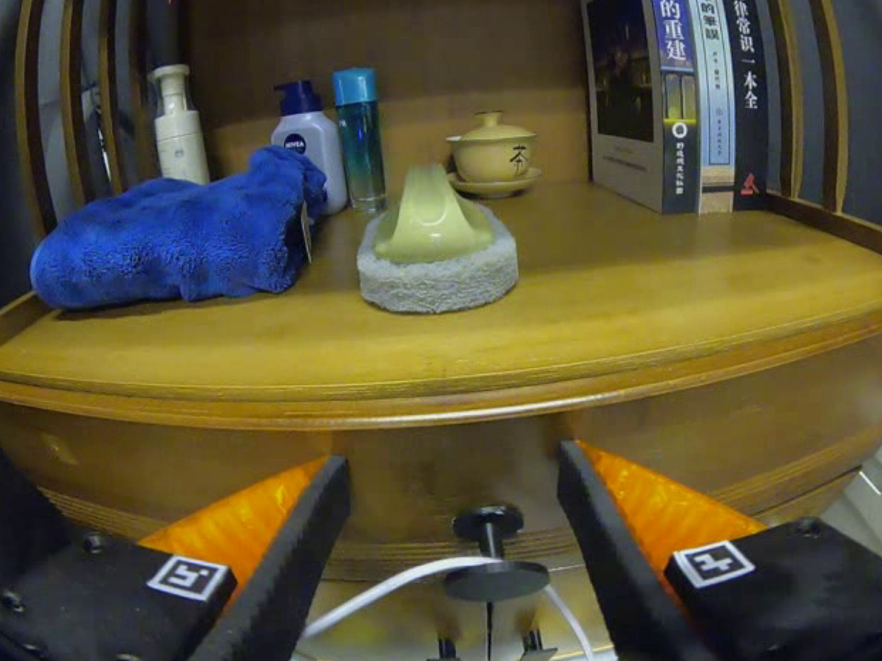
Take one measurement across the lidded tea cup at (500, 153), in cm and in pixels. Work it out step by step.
Physical span ≈ 7.8 cm
Edges: (449, 158), (533, 151)
Apparent span = √((533 - 449)² + (158 - 151)²) = 84 px
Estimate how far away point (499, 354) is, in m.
0.164
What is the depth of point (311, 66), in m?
0.434
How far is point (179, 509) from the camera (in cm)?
15.6
